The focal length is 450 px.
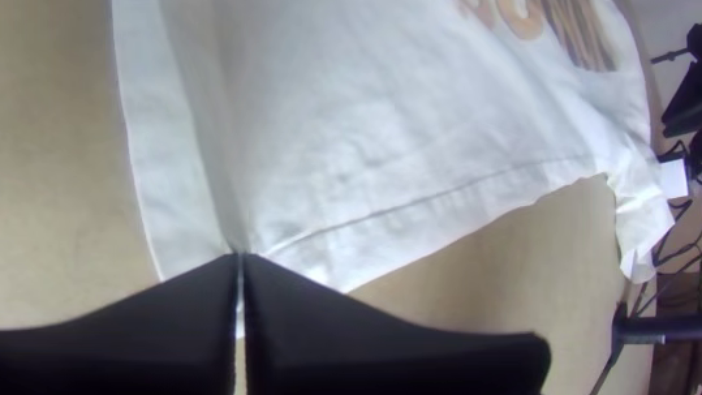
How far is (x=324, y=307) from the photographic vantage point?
72 mm

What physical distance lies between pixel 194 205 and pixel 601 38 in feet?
1.681

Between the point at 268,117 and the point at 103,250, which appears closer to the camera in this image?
the point at 103,250

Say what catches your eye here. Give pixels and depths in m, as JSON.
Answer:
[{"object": "shirt", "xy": [374, 103], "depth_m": 0.181}]

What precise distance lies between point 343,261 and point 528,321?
6.15 inches

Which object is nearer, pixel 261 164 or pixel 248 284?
pixel 248 284

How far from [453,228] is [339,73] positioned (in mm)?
89

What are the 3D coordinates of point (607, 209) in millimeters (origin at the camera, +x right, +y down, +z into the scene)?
(250, 18, 382)

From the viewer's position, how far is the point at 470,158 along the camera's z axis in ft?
0.723

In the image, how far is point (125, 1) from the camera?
0.118m

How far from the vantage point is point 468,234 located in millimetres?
215

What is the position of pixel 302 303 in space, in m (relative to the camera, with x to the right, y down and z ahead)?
(-0.007, 0.017, 0.072)

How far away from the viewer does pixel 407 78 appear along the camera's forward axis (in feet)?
0.644

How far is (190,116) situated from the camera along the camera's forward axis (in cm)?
13.0

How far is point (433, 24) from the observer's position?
0.705 ft

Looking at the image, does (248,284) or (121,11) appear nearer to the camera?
(248,284)

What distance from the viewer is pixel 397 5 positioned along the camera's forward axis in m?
0.200
